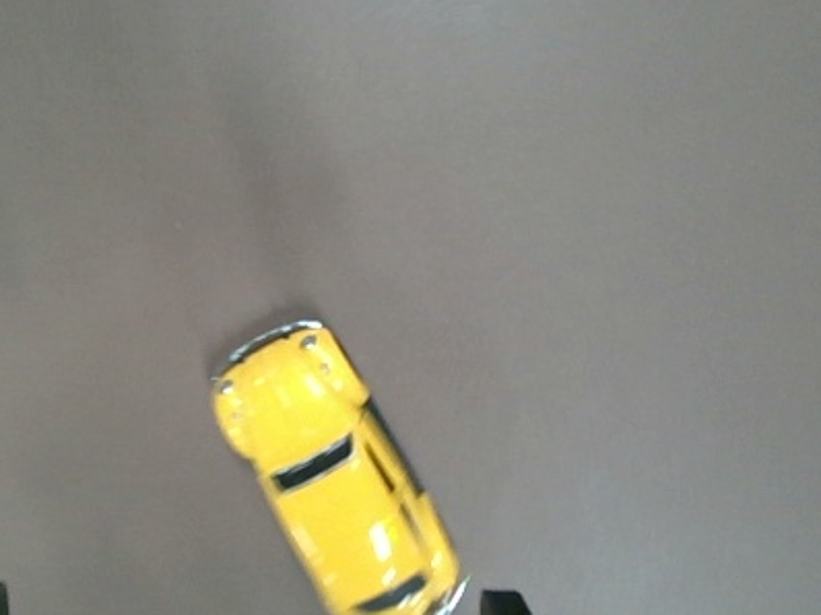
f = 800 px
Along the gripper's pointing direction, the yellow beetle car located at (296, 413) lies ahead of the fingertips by 90 millimetres.
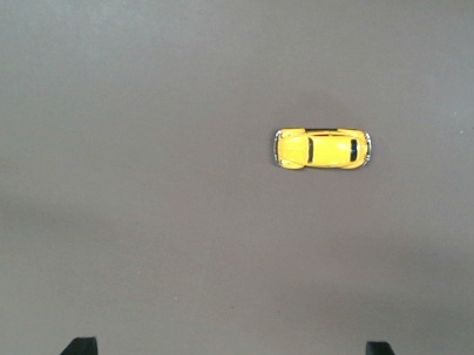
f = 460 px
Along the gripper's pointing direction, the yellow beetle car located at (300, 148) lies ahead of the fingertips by 369 millimetres.
